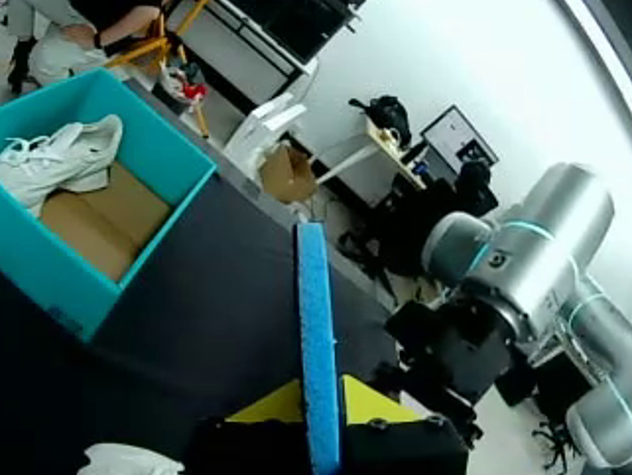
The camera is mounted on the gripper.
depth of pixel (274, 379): 2.3 ft
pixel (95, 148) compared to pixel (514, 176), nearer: pixel (95, 148)
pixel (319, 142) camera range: 10.7 ft
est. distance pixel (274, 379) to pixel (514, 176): 10.2 ft
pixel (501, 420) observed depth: 10.1 ft
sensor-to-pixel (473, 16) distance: 8.4 ft
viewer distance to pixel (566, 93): 9.0 ft
